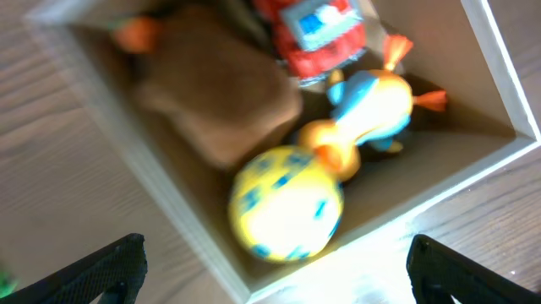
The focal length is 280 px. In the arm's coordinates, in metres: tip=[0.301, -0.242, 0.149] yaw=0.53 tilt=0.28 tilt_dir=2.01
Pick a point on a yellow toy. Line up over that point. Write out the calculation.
Yellow toy: at (373, 100)
Spot straight below the gripper: (268, 196)
Offset right in the picture: about 0.072 m
Offset up in the picture: about 0.053 m
Picture right, in the arm's axes = (cos(yaw), sin(yaw)) = (cos(0.53), sin(0.53)) = (0.863, 0.506)
Picture up, in the arm's axes = (-sin(yaw), cos(yaw)) = (-0.506, 0.863)
Move = offset right * picture right + offset up * picture up = 0.072 * (0.863, 0.506) + 0.053 * (-0.506, 0.863) = (0.035, 0.082) m
Target = tip + move = (0.301, -0.242) + (0.035, 0.082) = (0.336, -0.160) m
Length of the move = sqrt(0.035^2 + 0.082^2) = 0.089 m
Lined up before the move (within 0.02 m)? 0.089 >= 0.02, so no
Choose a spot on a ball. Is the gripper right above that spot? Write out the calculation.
Ball: at (286, 205)
Spot straight below the gripper: (268, 196)
Offset right in the picture: about 0.009 m
Offset up in the picture: about -0.004 m
Picture right, in the arm's axes = (cos(yaw), sin(yaw)) = (cos(0.53), sin(0.53)) = (0.863, 0.506)
Picture up, in the arm's axes = (-sin(yaw), cos(yaw)) = (-0.506, 0.863)
Move = offset right * picture right + offset up * picture up = 0.009 * (0.863, 0.506) + (-0.004) * (-0.506, 0.863) = (0.010, 0.001) m
Target = tip + move = (0.301, -0.242) + (0.010, 0.001) = (0.311, -0.241) m
Length of the move = sqrt(0.010^2 + 0.001^2) = 0.010 m
Lined up (within 0.02 m)? 0.010 < 0.02, so yes
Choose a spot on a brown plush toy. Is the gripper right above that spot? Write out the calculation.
Brown plush toy: at (218, 87)
Spot straight below the gripper: (268, 196)
Offset right in the picture: about -0.029 m
Offset up in the picture: about 0.059 m
Picture right, in the arm's axes = (cos(yaw), sin(yaw)) = (cos(0.53), sin(0.53)) = (0.863, 0.506)
Picture up, in the arm's axes = (-sin(yaw), cos(yaw)) = (-0.506, 0.863)
Move = offset right * picture right + offset up * picture up = -0.029 * (0.863, 0.506) + 0.059 * (-0.506, 0.863) = (-0.055, 0.036) m
Target = tip + move = (0.301, -0.242) + (-0.055, 0.036) = (0.246, -0.206) m
Length of the move = sqrt((-0.055)^2 + 0.036^2) = 0.066 m
Lined up (within 0.02 m)? 0.066 >= 0.02, so no
